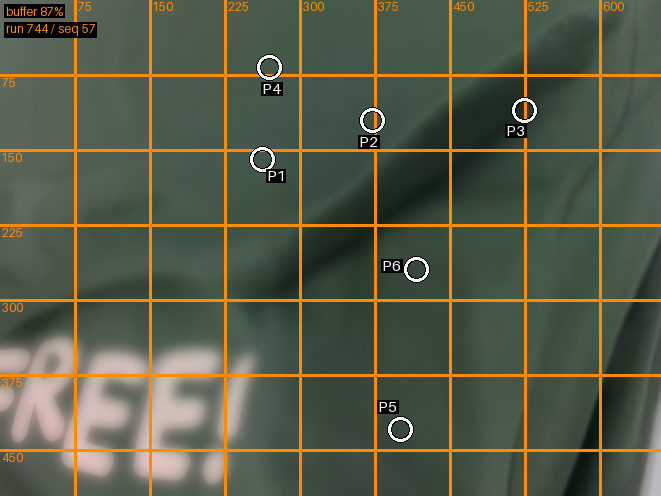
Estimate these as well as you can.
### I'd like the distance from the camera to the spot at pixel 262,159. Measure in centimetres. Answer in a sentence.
The estimated depth of the spot at pixel 262,159 from the camera is 32.5 centimetres.

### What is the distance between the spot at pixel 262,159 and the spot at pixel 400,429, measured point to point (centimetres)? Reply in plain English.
Straight-line distance, the spot at pixel 262,159 to the spot at pixel 400,429: 14.9 centimetres.

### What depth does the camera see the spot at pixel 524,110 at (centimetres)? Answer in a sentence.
The distance from the camera to the spot at pixel 524,110 is 27.1 centimetres.

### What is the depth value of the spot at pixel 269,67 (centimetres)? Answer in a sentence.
In this image, the depth of the spot at pixel 269,67 is roughly 35.0 centimetres.

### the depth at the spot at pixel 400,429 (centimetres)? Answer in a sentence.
The estimated depth of the spot at pixel 400,429 from the camera is 23.9 centimetres.

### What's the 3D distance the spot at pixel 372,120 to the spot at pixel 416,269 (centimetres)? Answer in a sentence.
Taking depth into account, the spot at pixel 372,120 and the spot at pixel 416,269 are 7.8 centimetres apart.

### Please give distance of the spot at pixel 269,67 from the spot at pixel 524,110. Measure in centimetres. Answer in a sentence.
The real-world distance between the spot at pixel 269,67 and the spot at pixel 524,110 is approximately 14.0 centimetres.

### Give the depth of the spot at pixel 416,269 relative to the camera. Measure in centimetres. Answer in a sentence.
By my estimate, the spot at pixel 416,269 is 26.5 centimetres from the camera.

